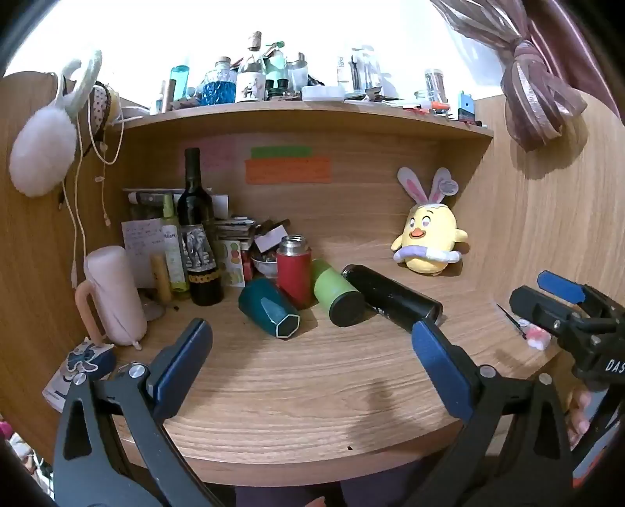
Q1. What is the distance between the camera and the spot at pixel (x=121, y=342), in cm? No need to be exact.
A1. Approximately 27 centimetres

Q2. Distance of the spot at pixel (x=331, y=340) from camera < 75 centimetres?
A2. Yes

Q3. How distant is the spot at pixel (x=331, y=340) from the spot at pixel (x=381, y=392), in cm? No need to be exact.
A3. Approximately 12 centimetres

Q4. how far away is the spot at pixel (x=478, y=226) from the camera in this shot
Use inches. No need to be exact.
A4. Approximately 18 inches

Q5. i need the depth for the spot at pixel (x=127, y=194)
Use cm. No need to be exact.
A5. Approximately 38 centimetres

